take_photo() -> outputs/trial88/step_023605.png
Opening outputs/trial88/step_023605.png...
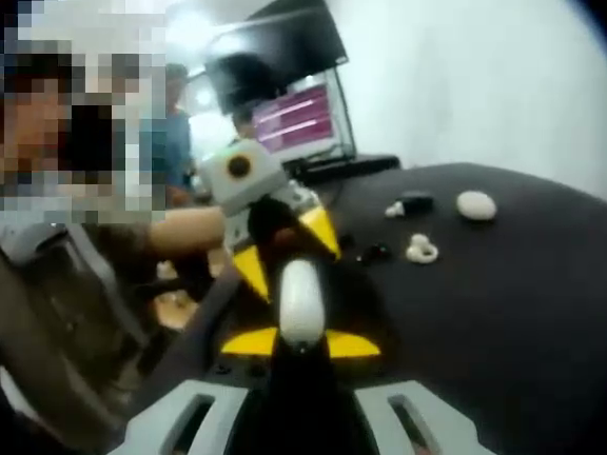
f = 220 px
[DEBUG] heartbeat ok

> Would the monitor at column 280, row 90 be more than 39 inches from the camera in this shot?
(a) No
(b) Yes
(a)
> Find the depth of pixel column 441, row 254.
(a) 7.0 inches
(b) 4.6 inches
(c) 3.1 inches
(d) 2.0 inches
(a)
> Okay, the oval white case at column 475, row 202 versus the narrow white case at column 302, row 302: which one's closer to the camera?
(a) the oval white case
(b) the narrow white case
(b)
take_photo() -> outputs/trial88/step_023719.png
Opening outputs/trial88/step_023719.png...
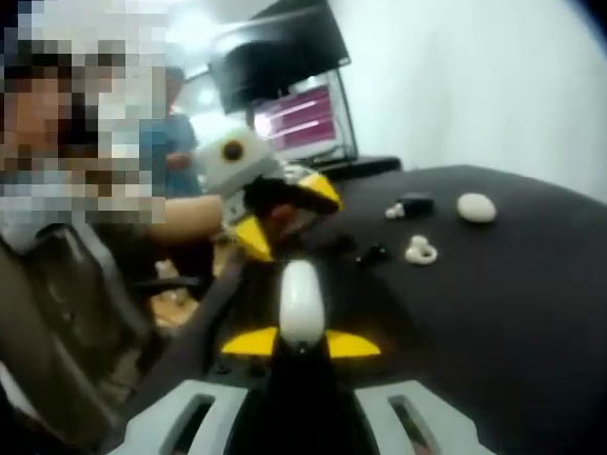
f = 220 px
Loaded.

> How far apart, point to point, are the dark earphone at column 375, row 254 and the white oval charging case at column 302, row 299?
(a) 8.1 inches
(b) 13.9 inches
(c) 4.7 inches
(c)
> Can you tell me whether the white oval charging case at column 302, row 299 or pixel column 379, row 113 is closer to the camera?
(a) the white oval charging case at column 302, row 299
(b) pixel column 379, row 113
(a)
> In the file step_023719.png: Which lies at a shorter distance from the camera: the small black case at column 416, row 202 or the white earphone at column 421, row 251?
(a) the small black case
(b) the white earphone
(b)
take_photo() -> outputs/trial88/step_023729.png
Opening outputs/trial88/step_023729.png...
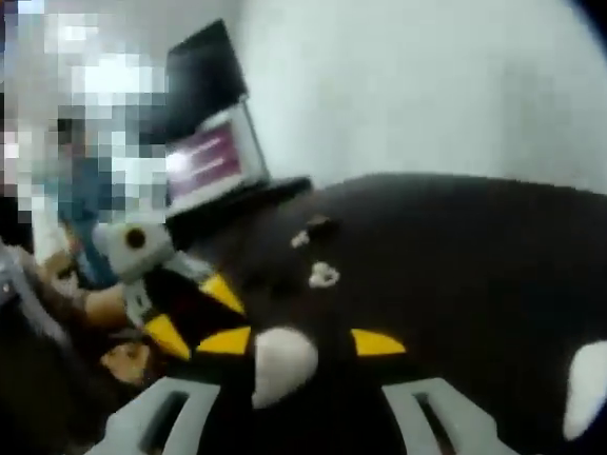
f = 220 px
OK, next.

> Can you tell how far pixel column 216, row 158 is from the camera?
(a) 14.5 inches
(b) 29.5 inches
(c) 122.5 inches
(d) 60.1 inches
(b)
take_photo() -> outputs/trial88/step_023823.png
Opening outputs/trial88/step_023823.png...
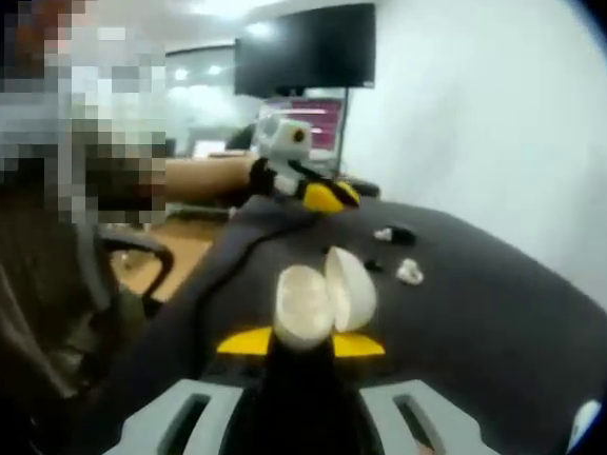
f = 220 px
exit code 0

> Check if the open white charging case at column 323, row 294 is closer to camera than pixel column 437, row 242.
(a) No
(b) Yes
(b)
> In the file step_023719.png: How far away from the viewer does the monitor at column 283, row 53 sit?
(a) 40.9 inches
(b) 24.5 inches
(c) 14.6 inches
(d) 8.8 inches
(b)
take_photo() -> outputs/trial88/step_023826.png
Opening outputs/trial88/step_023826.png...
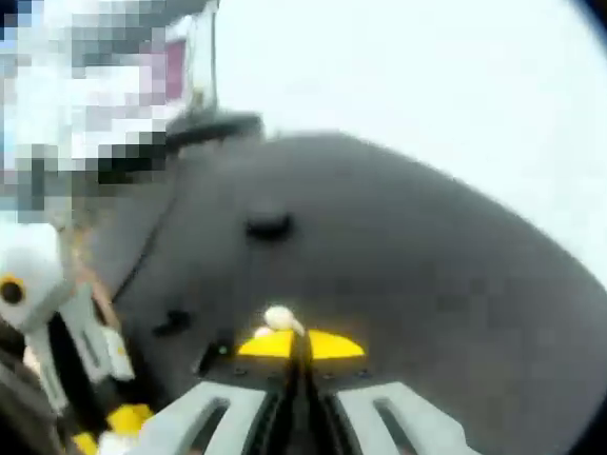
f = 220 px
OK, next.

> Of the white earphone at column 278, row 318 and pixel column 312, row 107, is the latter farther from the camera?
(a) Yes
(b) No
(a)
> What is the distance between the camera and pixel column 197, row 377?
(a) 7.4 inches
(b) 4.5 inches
(b)
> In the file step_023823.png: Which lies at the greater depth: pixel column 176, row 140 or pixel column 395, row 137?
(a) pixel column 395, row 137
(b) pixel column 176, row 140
(b)
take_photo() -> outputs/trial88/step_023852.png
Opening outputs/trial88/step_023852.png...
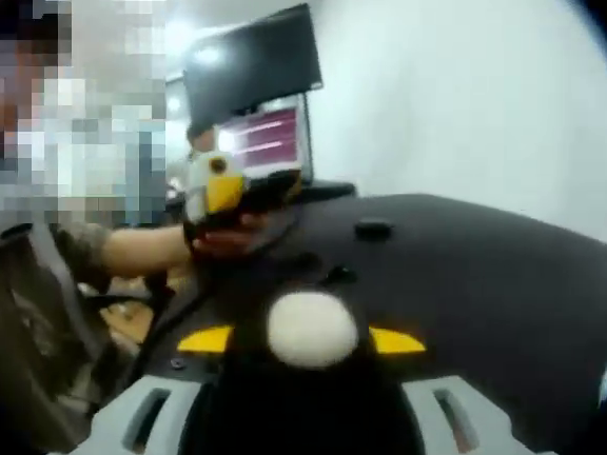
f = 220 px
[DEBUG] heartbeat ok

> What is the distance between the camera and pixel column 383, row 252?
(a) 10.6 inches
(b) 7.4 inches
(a)
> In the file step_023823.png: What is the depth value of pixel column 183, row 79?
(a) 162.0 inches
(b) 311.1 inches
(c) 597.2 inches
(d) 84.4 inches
(d)
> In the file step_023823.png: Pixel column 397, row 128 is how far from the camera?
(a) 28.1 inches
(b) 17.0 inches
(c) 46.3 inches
(c)
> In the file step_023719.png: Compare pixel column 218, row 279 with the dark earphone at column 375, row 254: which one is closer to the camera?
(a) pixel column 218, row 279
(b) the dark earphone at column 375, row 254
(b)
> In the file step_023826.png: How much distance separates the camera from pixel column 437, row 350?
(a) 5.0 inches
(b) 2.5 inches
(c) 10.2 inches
(a)
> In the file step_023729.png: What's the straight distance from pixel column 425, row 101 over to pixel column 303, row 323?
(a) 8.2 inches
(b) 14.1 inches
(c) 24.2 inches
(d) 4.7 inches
(c)
